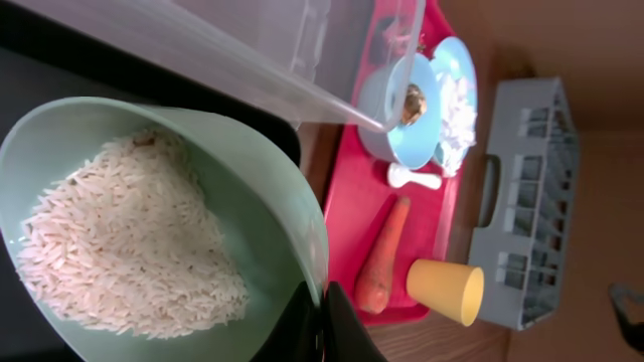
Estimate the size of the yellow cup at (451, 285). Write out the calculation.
Actual size ≈ 9.8 cm
Endpoints: (412, 266), (481, 301)
Size in the image = √((481 − 412)² + (301 − 266)²) = 77 px
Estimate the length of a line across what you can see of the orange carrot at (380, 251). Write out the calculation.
Actual size ≈ 12.0 cm
Endpoints: (368, 311), (390, 211)
Size in the image = √((390 − 368)² + (311 − 211)²) = 102 px
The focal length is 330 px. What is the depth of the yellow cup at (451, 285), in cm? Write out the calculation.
Depth = focal length × actual size / size in the image = 330 × 9.8 / 77 = 42.0 cm
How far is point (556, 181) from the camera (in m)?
0.765
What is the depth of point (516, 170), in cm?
61.9
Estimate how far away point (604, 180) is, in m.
0.903
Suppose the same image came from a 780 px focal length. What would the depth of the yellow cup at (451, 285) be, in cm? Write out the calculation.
Depth = focal length × actual size / size in the image = 780 × 9.8 / 77 = 99.3 cm
